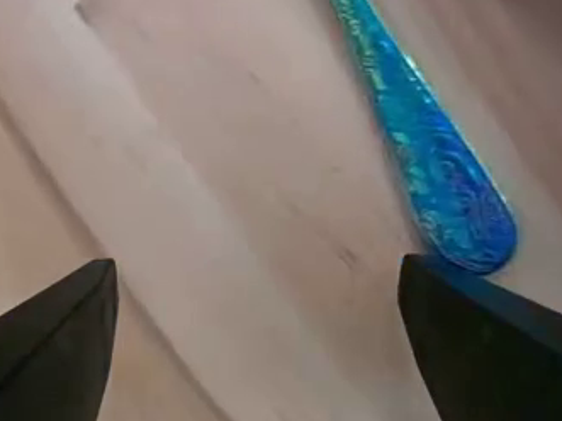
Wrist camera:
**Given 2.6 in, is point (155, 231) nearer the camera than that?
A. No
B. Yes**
A

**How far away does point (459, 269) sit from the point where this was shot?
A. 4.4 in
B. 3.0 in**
A

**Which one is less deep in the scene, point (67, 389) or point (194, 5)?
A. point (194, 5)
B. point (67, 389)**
B

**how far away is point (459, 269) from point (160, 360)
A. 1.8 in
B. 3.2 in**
B

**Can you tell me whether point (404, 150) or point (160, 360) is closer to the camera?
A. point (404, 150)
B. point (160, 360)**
A

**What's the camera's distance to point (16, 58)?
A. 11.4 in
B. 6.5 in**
B

